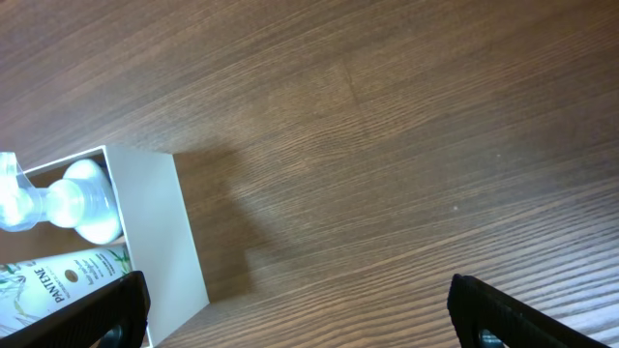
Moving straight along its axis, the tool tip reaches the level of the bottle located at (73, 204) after 5.9 in.
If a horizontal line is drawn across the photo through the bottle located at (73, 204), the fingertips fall below it.
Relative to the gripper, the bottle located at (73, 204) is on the left.
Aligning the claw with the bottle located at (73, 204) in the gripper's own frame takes 7.6 in left and 2.3 in down.
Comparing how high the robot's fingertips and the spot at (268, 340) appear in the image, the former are higher.
